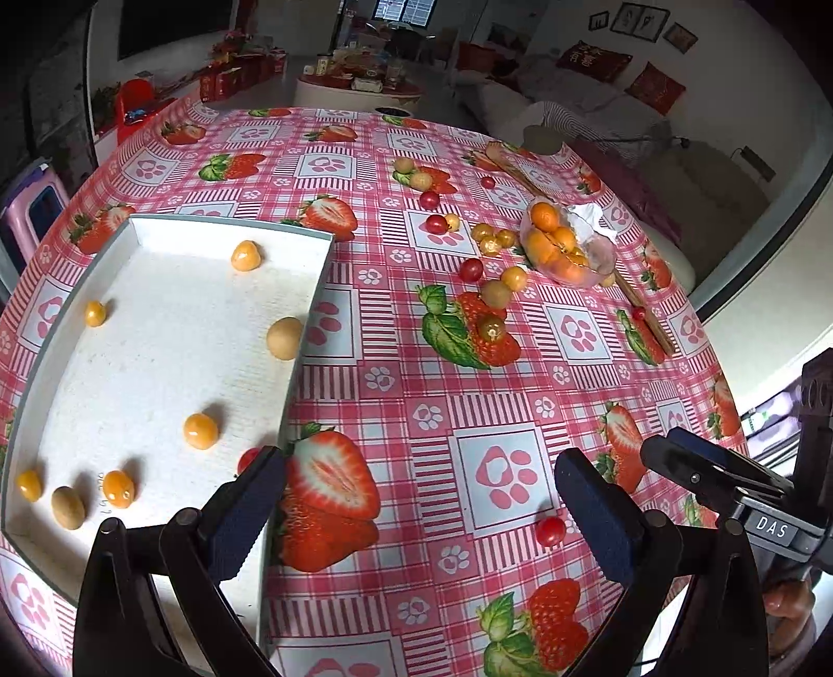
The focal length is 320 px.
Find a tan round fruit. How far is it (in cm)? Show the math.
Location: (285, 335)
Edges: (279, 359), (287, 316)
Span in the image = √((287 - 279)² + (359 - 316)²) = 44 px
Actual span ≈ 2.6 cm
Distance = focal length · actual span / span in the image = 320 · 2.6 / 44 = 18.9 cm
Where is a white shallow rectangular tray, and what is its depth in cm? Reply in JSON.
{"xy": [206, 325], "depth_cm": 19.0}
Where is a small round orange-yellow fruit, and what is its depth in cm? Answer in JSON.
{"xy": [201, 431], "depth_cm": 14.2}
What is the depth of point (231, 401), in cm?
17.2
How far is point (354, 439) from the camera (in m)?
0.189
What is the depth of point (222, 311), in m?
0.200
